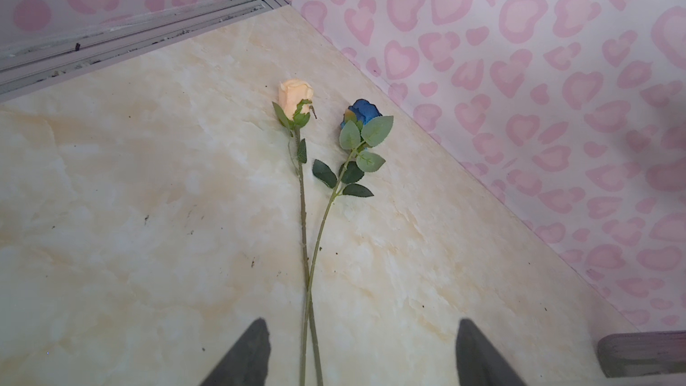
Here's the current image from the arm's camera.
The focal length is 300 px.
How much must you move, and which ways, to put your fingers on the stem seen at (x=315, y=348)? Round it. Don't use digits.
left four centimetres, down seventeen centimetres, forward eleven centimetres

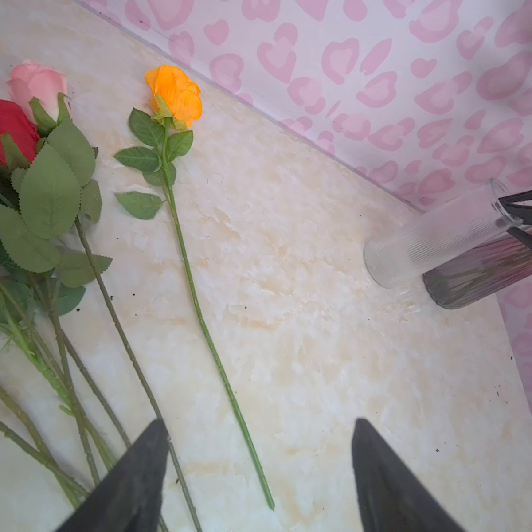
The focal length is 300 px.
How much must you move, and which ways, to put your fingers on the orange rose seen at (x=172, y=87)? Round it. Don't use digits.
left ten centimetres, up eleven centimetres, forward thirty-six centimetres

